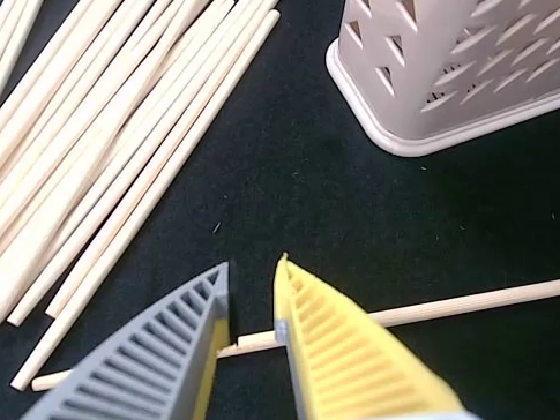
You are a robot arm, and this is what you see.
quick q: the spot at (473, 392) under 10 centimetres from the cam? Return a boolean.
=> False
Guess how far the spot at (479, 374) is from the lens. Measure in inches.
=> It's roughly 7.2 inches from the lens.
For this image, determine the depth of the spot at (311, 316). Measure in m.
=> Maybe 0.111 metres.
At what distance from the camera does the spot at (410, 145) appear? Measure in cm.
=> Its depth is about 21.9 centimetres.
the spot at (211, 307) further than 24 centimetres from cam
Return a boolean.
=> False
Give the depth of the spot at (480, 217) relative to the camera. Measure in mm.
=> Estimated at 211 millimetres.
